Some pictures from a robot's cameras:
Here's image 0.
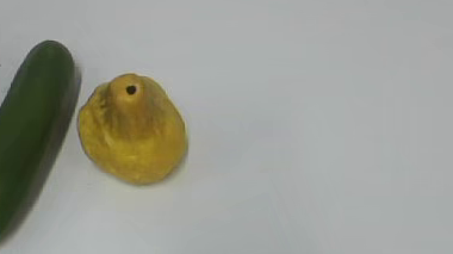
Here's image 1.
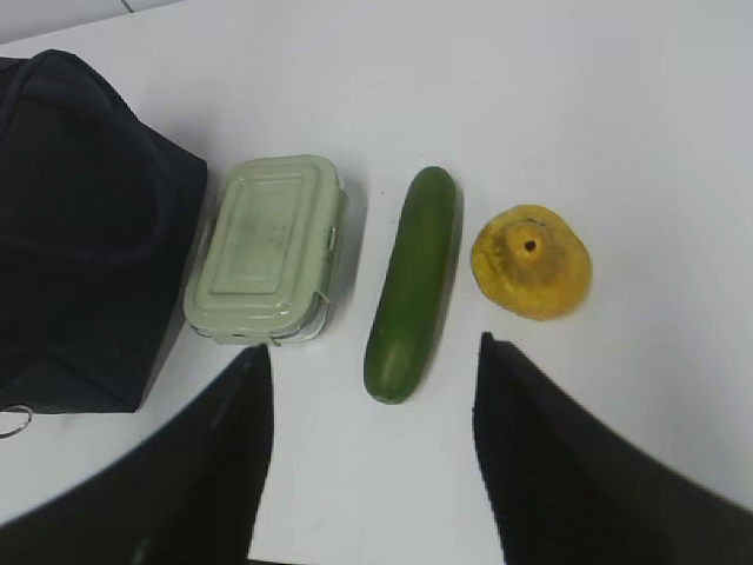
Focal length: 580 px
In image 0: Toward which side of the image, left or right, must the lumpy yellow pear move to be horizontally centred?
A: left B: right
B
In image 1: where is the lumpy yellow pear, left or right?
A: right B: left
A
